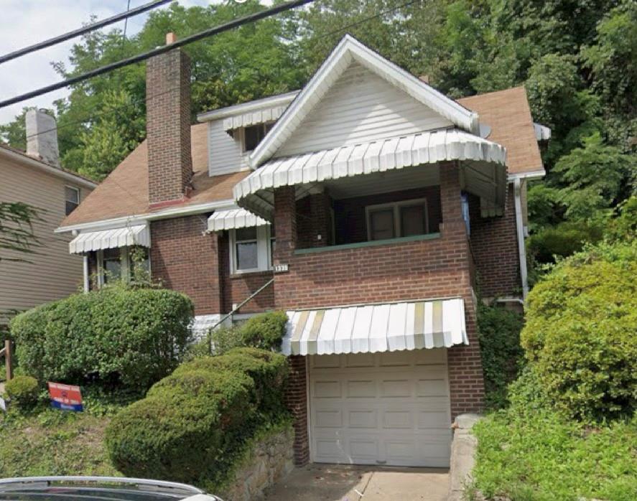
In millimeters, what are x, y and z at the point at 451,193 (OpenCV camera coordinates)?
(2266, -974, 9789)

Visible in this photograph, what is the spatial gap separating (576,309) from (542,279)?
3.15 meters

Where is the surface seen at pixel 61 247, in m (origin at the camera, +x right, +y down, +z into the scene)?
(-9.34, -0.12, 20.86)

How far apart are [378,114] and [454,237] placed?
9.09 ft

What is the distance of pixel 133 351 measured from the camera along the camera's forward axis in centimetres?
992

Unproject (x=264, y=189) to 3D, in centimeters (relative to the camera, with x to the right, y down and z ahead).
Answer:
(-99, -113, 1053)

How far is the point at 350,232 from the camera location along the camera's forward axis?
13617 millimetres

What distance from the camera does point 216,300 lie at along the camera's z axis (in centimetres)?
1420

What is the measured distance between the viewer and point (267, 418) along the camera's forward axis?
358 inches

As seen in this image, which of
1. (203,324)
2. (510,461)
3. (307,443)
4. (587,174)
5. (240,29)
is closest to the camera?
(510,461)

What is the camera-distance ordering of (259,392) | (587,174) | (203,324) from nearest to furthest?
(259,392) < (203,324) < (587,174)

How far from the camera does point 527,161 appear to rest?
1238 cm

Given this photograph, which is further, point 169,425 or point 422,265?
point 422,265

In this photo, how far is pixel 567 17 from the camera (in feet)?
79.4

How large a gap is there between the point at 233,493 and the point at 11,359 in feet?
24.9

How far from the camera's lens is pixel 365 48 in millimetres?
10336

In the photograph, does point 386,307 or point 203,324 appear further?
point 203,324

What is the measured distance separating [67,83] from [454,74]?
81.4ft

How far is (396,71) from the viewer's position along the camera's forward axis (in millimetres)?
10109

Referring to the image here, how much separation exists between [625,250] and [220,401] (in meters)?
7.51

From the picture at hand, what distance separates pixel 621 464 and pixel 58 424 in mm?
8682

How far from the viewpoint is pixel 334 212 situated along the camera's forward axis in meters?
13.6

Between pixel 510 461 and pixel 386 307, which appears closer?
pixel 510 461
